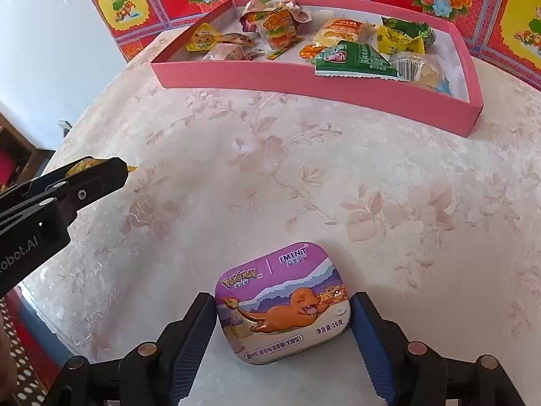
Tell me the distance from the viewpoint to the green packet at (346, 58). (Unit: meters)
The green packet at (346, 58) appears at a camera distance of 0.138 m.
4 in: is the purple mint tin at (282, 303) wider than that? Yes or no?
No
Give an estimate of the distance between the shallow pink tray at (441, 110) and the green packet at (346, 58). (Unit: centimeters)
The straight-line distance between the shallow pink tray at (441, 110) and the green packet at (346, 58) is 7.2 cm.
